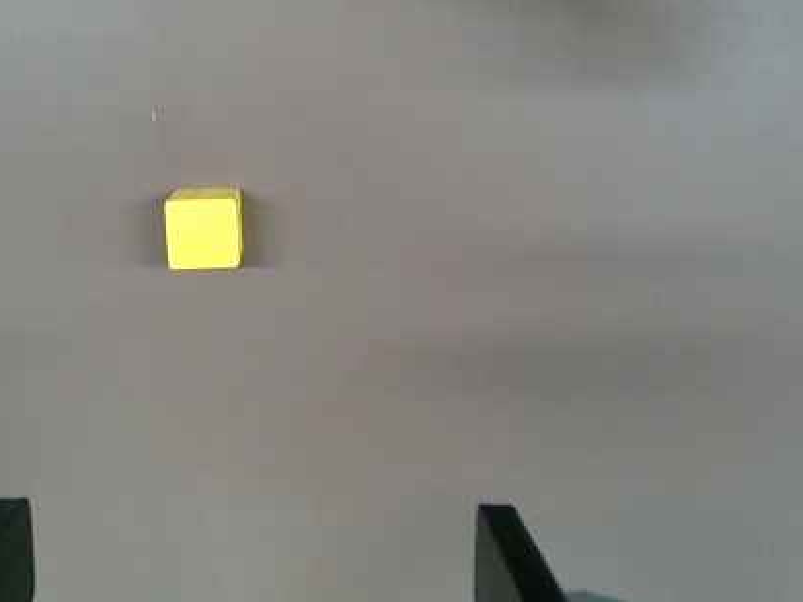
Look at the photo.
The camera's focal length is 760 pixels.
- What's the forward offset of the yellow block from the fingertips along the tool axis? Report lengths in millimeters.
- ~359 millimetres.
- in the cam frame, jaws up or down toward the yellow block
- Up.
- My fingers vs the yellow block: how far apart, left to right? Report lengths in millimeters.
- Left 62 millimetres.
